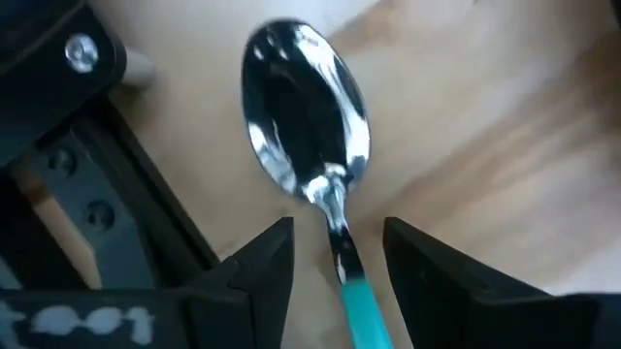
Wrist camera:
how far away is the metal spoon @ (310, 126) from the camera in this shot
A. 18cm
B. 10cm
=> B
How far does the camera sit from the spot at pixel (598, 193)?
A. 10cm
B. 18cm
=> A
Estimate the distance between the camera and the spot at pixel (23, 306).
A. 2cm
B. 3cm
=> B
